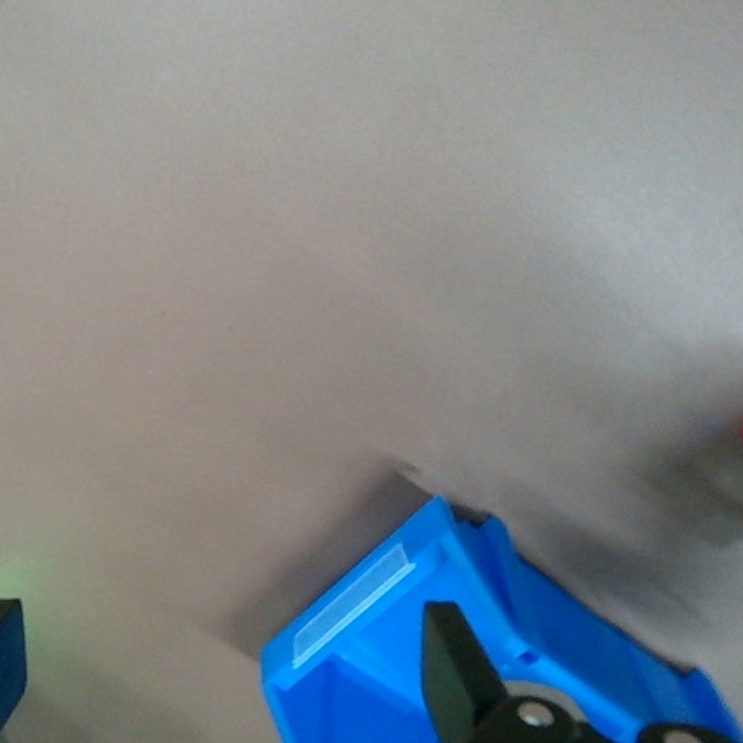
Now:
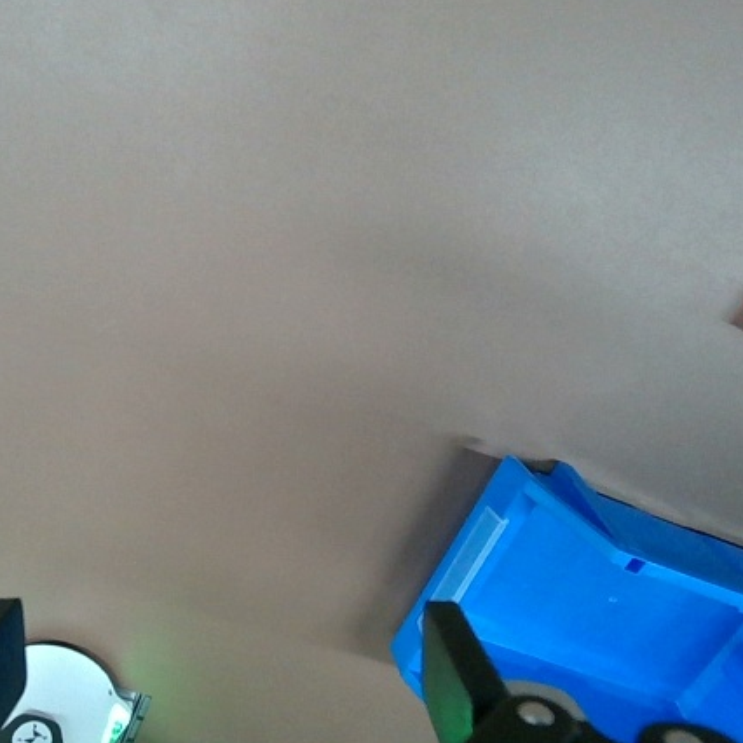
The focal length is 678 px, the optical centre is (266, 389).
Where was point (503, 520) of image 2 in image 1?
[410, 563]
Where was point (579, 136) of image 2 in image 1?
[625, 168]
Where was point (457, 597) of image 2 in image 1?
[340, 625]
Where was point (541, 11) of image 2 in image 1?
[628, 4]
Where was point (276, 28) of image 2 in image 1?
out of view
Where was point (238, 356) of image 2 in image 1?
[177, 304]
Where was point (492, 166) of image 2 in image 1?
[516, 174]
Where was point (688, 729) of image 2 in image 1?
on the gripper
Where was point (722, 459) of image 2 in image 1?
[665, 563]
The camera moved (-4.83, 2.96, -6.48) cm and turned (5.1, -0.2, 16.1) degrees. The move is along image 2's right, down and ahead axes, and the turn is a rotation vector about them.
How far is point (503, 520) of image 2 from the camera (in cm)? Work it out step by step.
In image 1: (410, 563)
Lens distortion: small
Corrected for the turn = (410, 563) rotated by (-5.1, 0.2, -16.1) degrees = (468, 579)
Shift in y = 579 - 520 = 59 px
Pixels from centre = 579 - 389 = 190 px
Depth = (focal length * move down - pixels from centre * move ahead) / shift = (678 * 2.96 - 190 * (-6.48)) / 59 = (2006.88 - (-1231.2)) / 59 = 3238.08 / 59 = 54.9 cm
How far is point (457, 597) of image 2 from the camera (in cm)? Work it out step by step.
In image 1: (340, 625)
Lens distortion: small
Corrected for the turn = (340, 625) rotated by (-5.1, 0.2, -16.1) degrees = (418, 663)
Shift in y = 663 - 597 = 66 px
Pixels from centre = 663 - 389 = 274 px
Depth = (focal length * move down - pixels from centre * move ahead) / shift = (678 * 2.96 - 274 * (-6.48)) / 66 = (2006.88 - (-1775.52)) / 66 = 3782.4 / 66 = 57.3 cm
